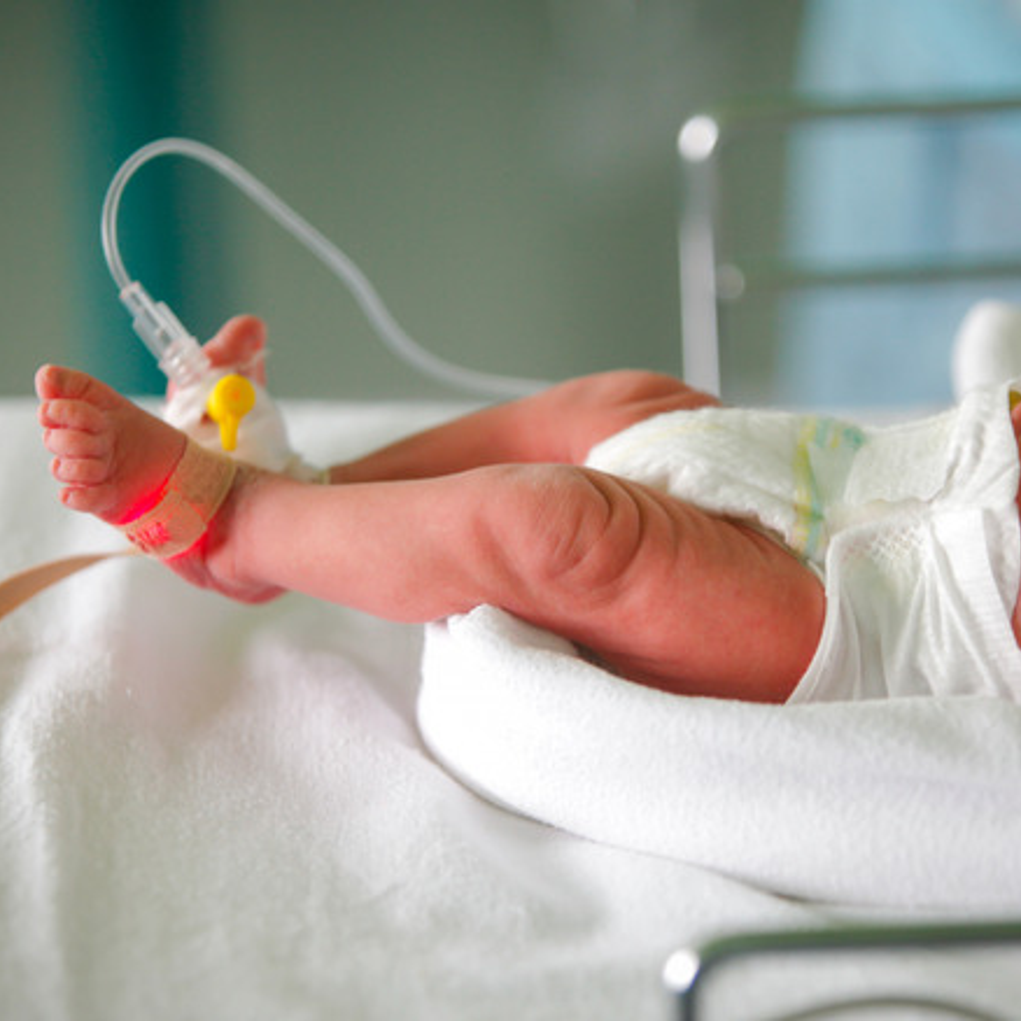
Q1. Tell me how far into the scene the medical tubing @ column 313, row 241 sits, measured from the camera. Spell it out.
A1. fifty-eight centimetres

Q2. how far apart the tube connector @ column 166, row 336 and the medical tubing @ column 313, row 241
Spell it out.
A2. five centimetres

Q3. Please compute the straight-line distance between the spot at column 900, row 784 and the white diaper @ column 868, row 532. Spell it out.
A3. eight centimetres

